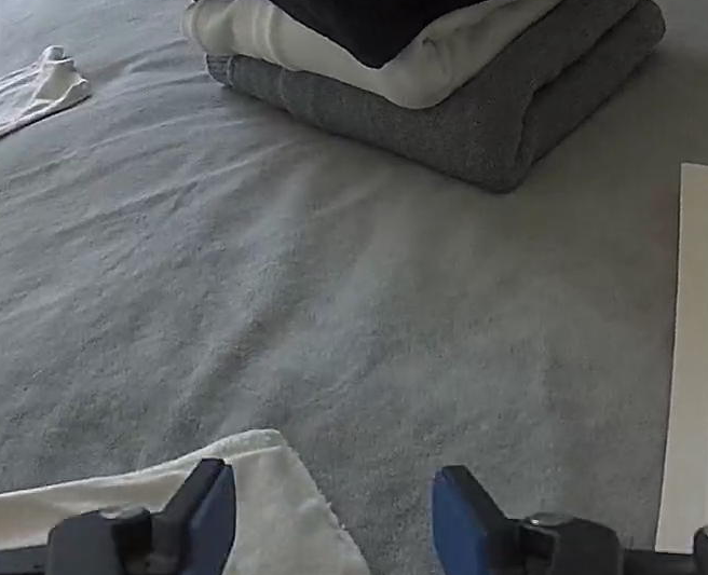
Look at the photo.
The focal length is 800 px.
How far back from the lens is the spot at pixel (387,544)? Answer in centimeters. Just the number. 18.8
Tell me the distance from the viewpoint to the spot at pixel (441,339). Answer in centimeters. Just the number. 24.4
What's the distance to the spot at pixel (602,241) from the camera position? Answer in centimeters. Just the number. 27.1
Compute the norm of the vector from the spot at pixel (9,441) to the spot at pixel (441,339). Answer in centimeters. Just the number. 13.8
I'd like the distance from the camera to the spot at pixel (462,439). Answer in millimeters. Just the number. 210
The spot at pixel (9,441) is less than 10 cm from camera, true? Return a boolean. false
